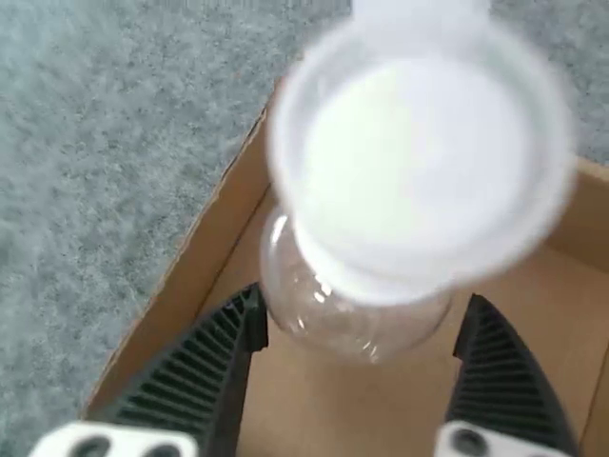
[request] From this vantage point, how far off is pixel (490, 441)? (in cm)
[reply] 7.2 cm.
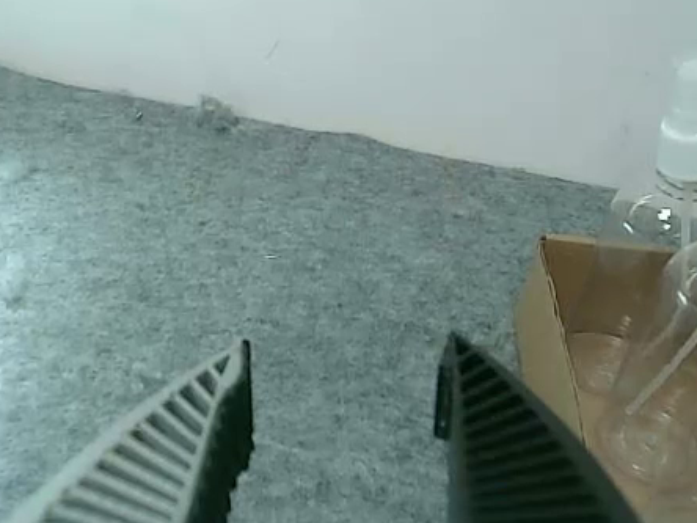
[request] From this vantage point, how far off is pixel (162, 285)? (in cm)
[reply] 34.9 cm.
